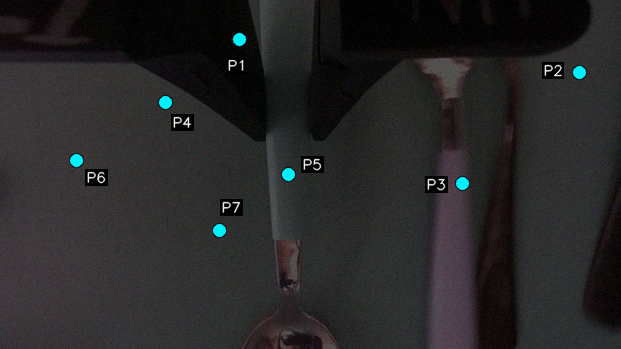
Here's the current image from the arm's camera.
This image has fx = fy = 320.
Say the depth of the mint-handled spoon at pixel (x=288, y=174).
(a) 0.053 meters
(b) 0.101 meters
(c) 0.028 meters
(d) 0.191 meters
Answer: b
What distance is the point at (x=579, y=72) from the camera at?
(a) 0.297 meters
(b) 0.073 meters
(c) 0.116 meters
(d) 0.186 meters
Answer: c
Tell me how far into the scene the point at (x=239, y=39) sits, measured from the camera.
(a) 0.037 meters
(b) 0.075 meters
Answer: b
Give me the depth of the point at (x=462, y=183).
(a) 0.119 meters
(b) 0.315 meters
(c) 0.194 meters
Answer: a
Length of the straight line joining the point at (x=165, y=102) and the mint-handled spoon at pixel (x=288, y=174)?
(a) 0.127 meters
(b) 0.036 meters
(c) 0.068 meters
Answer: c
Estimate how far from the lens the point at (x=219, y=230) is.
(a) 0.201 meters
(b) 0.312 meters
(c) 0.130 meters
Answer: c
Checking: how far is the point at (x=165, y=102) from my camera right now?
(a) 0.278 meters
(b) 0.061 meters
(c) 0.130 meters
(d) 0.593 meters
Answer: c
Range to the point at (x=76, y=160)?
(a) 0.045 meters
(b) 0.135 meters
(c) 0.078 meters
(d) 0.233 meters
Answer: b
